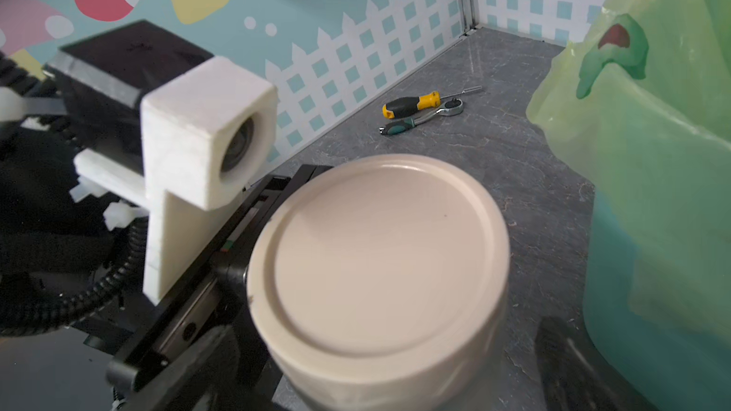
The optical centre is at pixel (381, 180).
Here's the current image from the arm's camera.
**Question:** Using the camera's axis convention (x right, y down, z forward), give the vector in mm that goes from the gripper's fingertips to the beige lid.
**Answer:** (-1, -25, -5)

